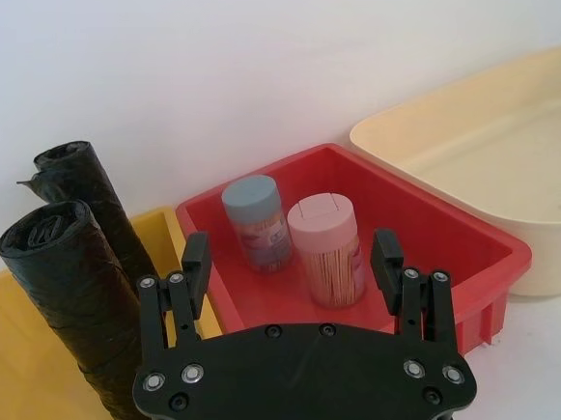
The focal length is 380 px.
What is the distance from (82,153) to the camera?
0.272 meters

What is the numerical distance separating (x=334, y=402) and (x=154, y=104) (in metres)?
0.312

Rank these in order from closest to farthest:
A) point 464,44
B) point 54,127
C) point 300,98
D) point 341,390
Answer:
1. point 341,390
2. point 54,127
3. point 300,98
4. point 464,44

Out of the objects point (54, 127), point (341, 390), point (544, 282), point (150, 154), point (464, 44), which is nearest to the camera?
point (341, 390)

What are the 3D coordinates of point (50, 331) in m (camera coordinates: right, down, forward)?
(-0.225, 0.119, 0.369)

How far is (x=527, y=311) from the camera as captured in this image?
0.919 ft

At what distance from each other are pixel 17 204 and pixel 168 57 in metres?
0.181

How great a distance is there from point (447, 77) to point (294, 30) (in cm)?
22.7

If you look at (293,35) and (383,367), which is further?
(293,35)

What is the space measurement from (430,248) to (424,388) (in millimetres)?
218

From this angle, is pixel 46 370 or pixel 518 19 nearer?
pixel 46 370

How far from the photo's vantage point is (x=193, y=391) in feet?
0.328

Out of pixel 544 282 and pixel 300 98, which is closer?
pixel 544 282

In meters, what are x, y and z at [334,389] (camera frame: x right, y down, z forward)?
(0.014, 0.047, 0.099)

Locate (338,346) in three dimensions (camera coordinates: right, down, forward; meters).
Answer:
(0.017, 0.040, 0.111)

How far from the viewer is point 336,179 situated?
41.2 cm

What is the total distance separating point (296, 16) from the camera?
371 millimetres

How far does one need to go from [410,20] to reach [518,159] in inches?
8.00

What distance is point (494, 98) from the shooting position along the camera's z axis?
487mm

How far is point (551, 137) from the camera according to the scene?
1.495 feet

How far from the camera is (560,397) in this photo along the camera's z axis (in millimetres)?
233

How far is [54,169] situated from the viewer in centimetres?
26.6

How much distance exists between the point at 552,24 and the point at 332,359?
0.622m
